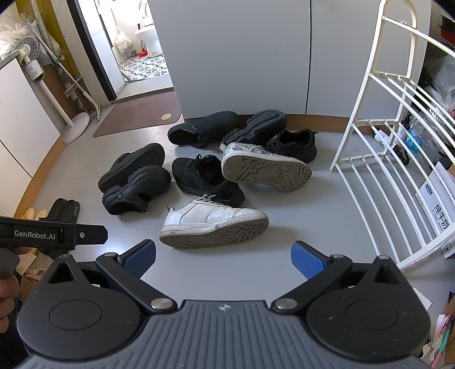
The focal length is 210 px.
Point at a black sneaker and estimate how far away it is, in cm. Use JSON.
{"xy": [199, 176], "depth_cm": 60.2}
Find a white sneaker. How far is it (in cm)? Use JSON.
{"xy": [206, 223], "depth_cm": 53.0}
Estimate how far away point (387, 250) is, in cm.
48.0
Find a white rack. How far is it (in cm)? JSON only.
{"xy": [391, 165], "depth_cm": 64.1}
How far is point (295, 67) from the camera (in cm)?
57.5
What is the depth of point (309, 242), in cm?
54.7
